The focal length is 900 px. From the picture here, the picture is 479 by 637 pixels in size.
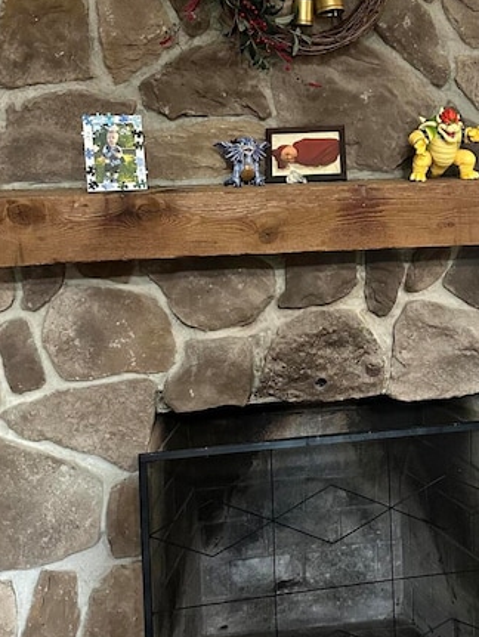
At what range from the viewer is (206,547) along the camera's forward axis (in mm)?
2340

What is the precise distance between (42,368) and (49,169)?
42 centimetres

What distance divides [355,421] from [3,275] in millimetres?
855

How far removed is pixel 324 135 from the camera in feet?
6.24

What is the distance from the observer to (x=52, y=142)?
189cm

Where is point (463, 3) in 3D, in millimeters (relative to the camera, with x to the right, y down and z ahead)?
(496, -698, 1908)

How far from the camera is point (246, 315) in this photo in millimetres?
1958

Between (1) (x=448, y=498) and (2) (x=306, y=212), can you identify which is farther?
(1) (x=448, y=498)

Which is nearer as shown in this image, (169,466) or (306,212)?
(306,212)

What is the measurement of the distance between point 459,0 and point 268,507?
131cm

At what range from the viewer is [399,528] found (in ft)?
7.93

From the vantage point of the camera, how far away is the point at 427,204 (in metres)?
1.80

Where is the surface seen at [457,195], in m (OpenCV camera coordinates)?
(0.45, -0.25, 1.81)

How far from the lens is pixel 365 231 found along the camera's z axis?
5.89 ft

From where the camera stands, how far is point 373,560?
7.99 ft

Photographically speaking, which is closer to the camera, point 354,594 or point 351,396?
point 351,396

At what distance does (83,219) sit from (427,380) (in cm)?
84

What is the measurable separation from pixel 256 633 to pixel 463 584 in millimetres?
543

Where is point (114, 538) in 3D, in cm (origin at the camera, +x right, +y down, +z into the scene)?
(-26, 46, 202)

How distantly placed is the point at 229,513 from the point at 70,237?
0.89m

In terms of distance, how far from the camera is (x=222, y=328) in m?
1.96
